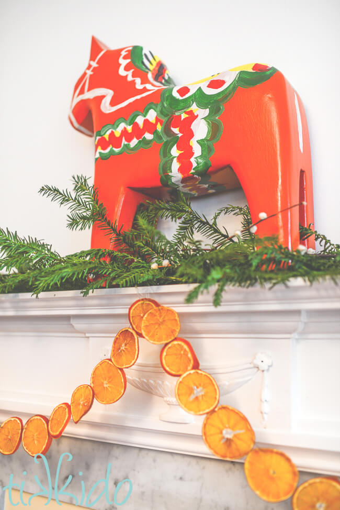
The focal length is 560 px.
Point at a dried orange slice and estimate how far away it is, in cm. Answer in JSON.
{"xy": [227, 433], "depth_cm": 64.8}
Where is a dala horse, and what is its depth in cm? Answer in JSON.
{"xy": [194, 137], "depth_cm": 80.4}
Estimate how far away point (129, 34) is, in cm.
105.8
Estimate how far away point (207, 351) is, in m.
0.74
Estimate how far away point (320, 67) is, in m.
0.86
